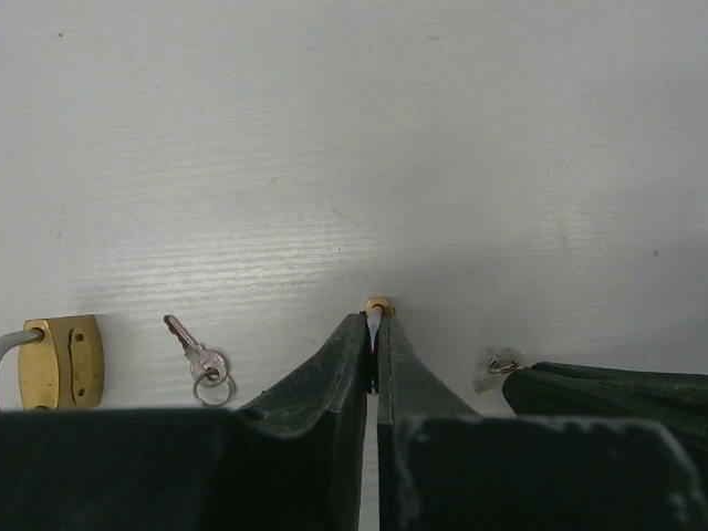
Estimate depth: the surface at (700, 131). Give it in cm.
roughly 21.1 cm
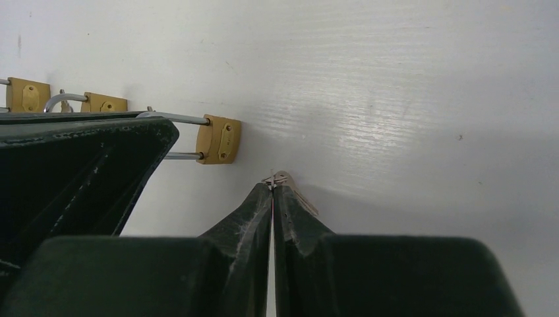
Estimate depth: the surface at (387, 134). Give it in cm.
roughly 15.0 cm
